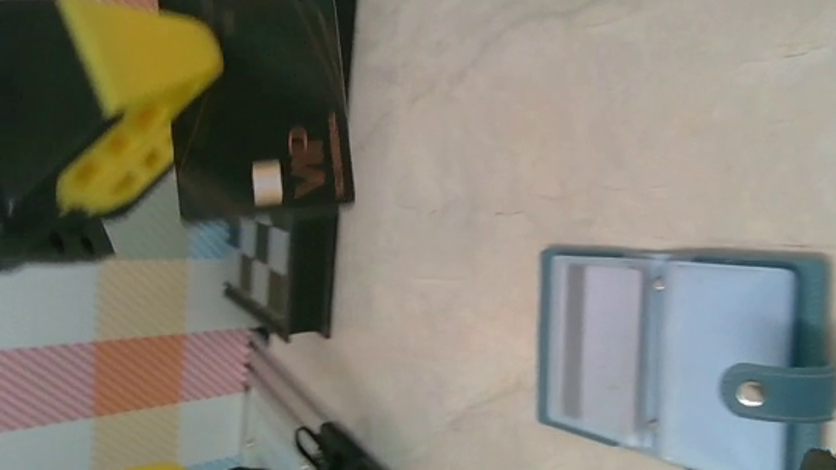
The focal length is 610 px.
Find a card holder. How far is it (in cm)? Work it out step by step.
Pixel: (684, 357)
Edge pixels: (684, 467), (690, 252)
Size in pixels = √((690 - 684)² + (467 - 252)²) = 215 px
Actual size ≈ 10.2 cm
Distance from the camera = focal length · actual size / size in pixels = 610 · 10.2 / 215 = 28.9 cm
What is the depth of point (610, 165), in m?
0.329
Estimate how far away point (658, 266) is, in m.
0.299
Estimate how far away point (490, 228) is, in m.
0.403
